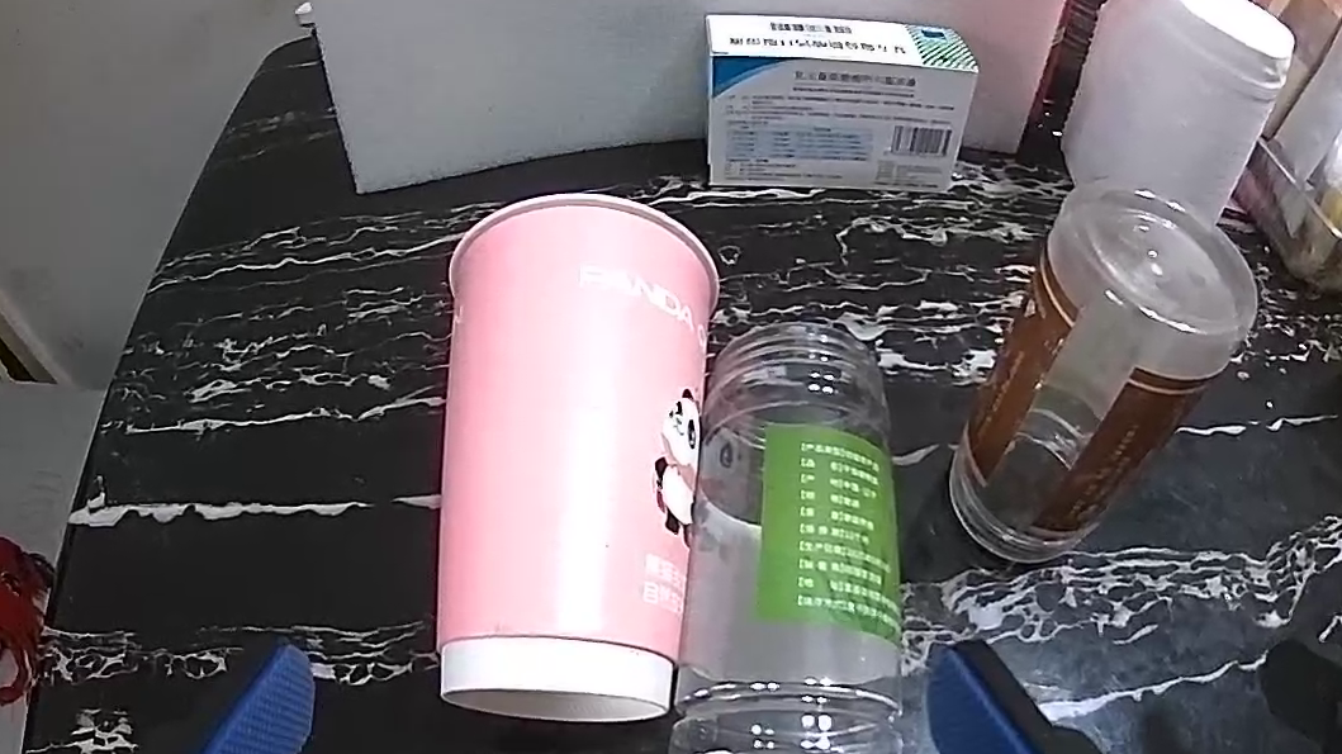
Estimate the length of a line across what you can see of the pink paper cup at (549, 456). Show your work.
Actual size ≈ 6.8 cm
Edge pixels: (444, 452), (696, 462)
Size in the image = √((696 − 444)² + (462 − 452)²) = 252 px
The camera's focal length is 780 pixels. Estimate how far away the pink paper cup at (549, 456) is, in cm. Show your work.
Distance = focal length × actual size / size in the image = 780 × 6.8 / 252 = 21.0 cm
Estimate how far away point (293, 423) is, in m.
0.29
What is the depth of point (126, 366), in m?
0.32
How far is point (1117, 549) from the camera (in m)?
0.24
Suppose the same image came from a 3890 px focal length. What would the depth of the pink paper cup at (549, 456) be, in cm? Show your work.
Distance = focal length × actual size / size in the image = 3890 × 6.8 / 252 = 105.0 cm
